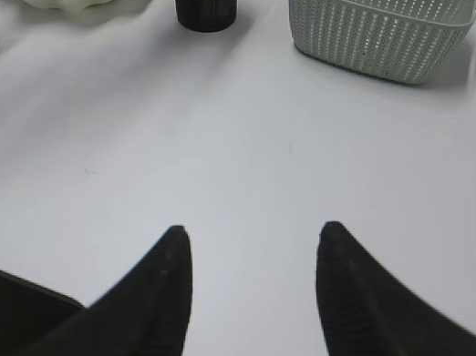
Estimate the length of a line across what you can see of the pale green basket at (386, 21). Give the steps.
Real size ≈ 18.5 cm
Opposite edges: (290, 24), (471, 24)
Size in the image = 471 − 290 = 181 px
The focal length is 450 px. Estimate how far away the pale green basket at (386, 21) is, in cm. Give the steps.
Depth = focal length × real size ÷ size in the image = 450 × 18.5 ÷ 181 = 46.0 cm
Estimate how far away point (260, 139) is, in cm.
43.8
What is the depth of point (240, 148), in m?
0.429
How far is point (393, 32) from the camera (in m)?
0.448
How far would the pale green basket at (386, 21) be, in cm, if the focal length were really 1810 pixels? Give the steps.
Depth = focal length × real size ÷ size in the image = 1810 × 18.5 ÷ 181 = 185.0 cm
